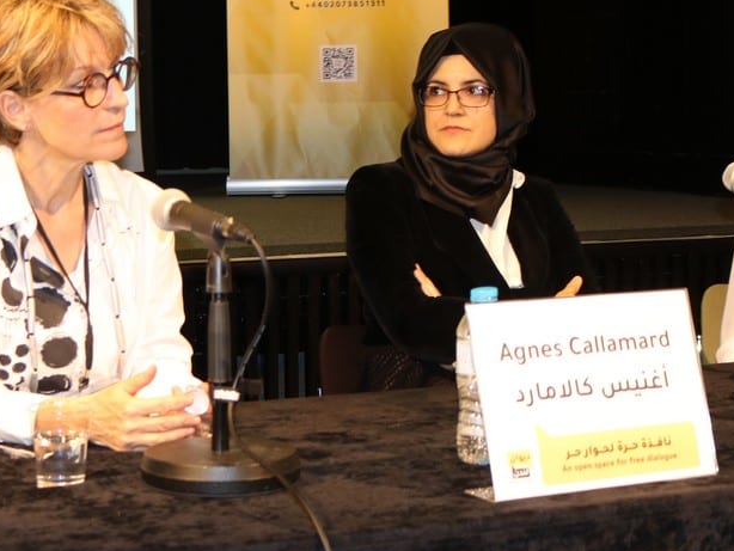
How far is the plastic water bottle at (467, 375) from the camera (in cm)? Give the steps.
Edges: (479, 286), (468, 464)
True size parallel to the image plane: about 20.8 cm
Apparent size = sqrt((479 - 468)^2 + (464 - 286)^2) = 178 px
Focal length: about 1360 px
Depth = focal length * true size / apparent size = 1360 * 20.8 / 178 = 158.9 cm
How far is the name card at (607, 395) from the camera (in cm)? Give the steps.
Edges: (478, 397), (707, 397)
True size parallel to the image plane: about 25.2 cm
Apparent size = 707 - 478 = 229 px
Depth = focal length * true size / apparent size = 1360 * 25.2 / 229 = 149.7 cm
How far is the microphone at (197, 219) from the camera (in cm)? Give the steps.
Edges: (158, 195), (248, 241)
True size parallel to the image plane: about 11.3 cm
Apparent size = sqrt((248 - 158)^2 + (241 - 195)^2) = 101 px
Depth = focal length * true size / apparent size = 1360 * 11.3 / 101 = 152.2 cm
